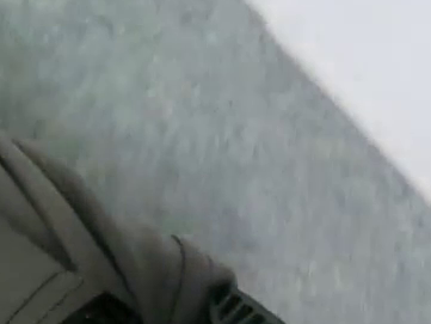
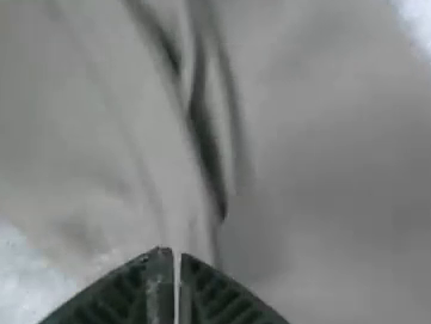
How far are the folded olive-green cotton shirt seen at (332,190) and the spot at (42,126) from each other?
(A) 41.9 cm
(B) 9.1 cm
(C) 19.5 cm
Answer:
B
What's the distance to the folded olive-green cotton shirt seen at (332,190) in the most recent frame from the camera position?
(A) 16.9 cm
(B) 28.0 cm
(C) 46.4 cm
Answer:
A
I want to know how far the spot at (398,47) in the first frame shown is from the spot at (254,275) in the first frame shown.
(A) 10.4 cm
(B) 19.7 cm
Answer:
B
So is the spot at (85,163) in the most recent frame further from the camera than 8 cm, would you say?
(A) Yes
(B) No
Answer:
A
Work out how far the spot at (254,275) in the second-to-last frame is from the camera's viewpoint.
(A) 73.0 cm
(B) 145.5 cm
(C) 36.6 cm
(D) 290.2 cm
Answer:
C
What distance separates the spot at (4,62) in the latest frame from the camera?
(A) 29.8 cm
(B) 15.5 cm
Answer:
B
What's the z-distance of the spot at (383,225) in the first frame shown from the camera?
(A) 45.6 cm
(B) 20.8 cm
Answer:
A
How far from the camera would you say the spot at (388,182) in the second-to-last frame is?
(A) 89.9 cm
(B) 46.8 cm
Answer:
B
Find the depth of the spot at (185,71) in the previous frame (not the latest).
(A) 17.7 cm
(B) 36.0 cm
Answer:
B
